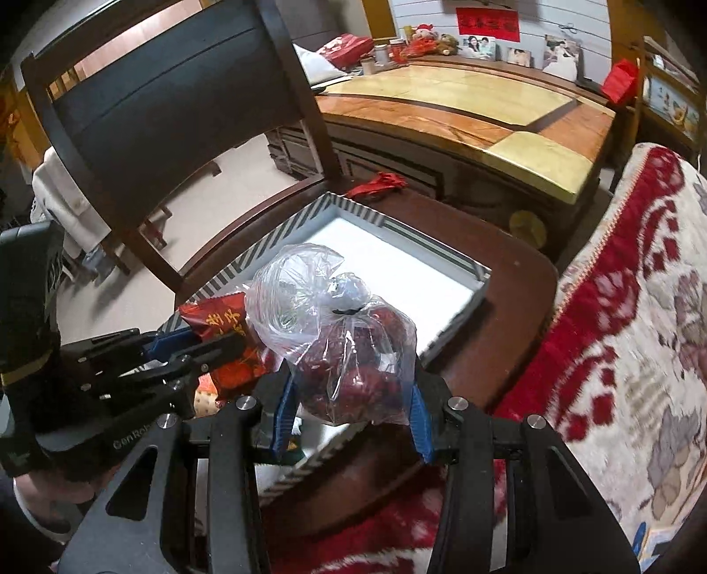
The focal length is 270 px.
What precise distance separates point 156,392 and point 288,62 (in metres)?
0.419

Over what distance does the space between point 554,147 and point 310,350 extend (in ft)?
1.768

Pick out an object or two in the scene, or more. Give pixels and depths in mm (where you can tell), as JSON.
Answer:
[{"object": "red-and-cream floral cover", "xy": [619, 309]}, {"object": "low bench", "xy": [464, 101], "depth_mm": 522}]

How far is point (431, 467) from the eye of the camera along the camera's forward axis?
17.1 centimetres

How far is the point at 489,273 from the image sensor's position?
20.5cm

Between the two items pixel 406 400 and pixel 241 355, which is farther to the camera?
pixel 241 355

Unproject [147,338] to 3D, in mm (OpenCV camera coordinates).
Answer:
(-140, 34, 148)

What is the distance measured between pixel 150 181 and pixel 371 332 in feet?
1.225

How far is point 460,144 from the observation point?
0.392 m

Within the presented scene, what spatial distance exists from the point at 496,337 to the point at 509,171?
0.295m

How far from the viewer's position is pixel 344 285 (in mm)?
103

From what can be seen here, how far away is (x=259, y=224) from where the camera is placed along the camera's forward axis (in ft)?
1.325

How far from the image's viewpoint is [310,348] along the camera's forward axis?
9.4 cm

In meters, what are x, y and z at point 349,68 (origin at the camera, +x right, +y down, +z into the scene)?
(-0.004, -1.121, 1.051)

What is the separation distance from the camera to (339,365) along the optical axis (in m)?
0.089

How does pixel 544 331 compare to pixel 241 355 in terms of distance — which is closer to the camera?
pixel 241 355

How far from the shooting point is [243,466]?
53mm

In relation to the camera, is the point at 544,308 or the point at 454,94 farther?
the point at 454,94
